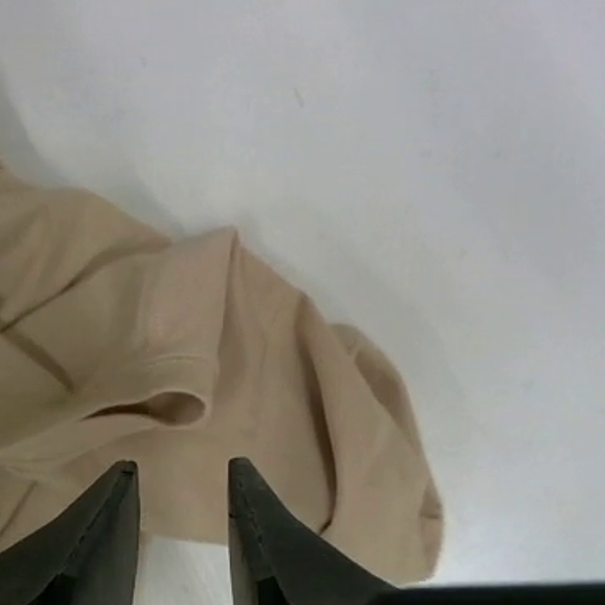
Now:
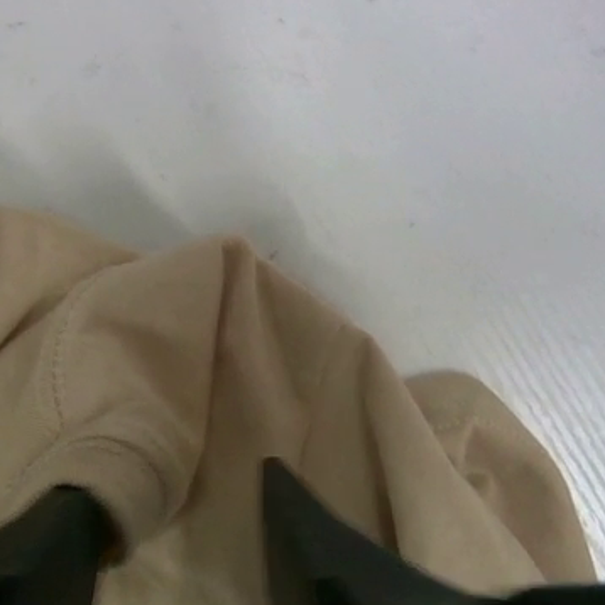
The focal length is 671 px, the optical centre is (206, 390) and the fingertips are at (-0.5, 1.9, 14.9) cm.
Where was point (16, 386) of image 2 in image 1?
[88, 309]
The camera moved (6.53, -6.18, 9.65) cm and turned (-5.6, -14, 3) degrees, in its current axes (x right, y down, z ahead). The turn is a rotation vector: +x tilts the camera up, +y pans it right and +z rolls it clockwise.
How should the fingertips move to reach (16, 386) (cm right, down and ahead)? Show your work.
Same point in image 1: (88, 309)
Lens distortion: small
With the camera's turn undone = (88, 309) rotated by (5.6, 14, -3) degrees = (247, 245)
Parallax in x = 247 - 16 = 231 px
Pixels from centre = 247 - 206 = 41 px
Depth = (focal length · move right - pixels from centre · move ahead) / parallax = (671 · 6.53 - 41 · 9.65) / 231 = (4381.63 - 395.65) / 231 = 3985.98 / 231 = 17.3 cm
Right of the camera = (x - centre x) · depth / focal length = (16 - 206) · 17.3 / 671 = -4.9 cm
Down from the camera = (y - centre y) · depth / focal length = (386 - 390) · 17.3 / 671 = -0.1 cm
From the fingertips = (right, down, depth) - fingertips = (-4.9, -0.1, 17.3) - (-0.5, 1.9, 14.9) = (-4.4, -2.0, 2.4) cm
If I closed now, would that point be between the fingertips? no
